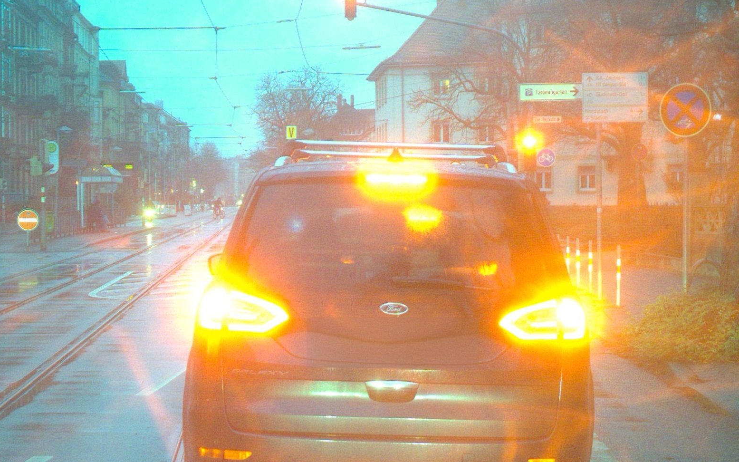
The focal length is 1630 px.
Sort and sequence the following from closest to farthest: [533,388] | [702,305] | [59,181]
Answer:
[533,388], [702,305], [59,181]

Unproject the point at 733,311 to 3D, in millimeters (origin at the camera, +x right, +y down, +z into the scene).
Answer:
(3656, 798, 16364)

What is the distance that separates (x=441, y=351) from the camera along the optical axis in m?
6.69

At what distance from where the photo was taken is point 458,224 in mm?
6714

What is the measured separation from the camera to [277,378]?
21.9 feet

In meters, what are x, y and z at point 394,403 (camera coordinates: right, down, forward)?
(0.10, 0.70, 6.64)

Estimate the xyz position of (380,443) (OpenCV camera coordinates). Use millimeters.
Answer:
(47, 862, 6645)

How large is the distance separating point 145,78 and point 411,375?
4305 centimetres

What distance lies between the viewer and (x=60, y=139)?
4946cm

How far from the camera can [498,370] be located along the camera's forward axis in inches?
263

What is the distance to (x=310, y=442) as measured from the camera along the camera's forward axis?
21.7 ft

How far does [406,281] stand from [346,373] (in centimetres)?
45

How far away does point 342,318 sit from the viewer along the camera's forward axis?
22.0 ft

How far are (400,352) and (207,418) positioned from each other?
2.78 feet

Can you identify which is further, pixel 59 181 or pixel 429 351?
pixel 59 181

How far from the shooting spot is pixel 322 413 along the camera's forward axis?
668 cm

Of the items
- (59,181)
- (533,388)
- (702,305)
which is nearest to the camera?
(533,388)

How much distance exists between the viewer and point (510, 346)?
667 centimetres

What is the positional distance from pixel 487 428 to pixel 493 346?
1.12 ft

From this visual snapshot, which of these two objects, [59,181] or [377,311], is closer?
[377,311]

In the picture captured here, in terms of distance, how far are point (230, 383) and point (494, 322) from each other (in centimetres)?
112

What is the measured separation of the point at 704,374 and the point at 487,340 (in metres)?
9.08

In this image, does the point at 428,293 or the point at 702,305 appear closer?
the point at 428,293
